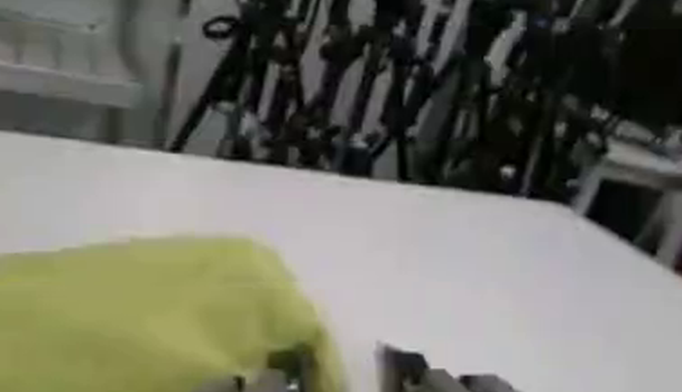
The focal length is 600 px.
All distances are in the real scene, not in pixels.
### Kindly provide the distance between point (489, 15) and point (202, 277).
around 1290 mm

### I want the one farther from the camera, point (522, 324) or point (103, 84).
point (103, 84)

### Compute the norm of the vector from point (89, 331) to point (522, 324).
around 316 mm

### Say the depth of point (202, 277).
around 272 mm

### What margin of depth does point (489, 15) have over point (89, 331)?
around 1173 mm

### does point (47, 362) sit closer to the lens than point (657, 181) does
Reply YES or NO.
YES

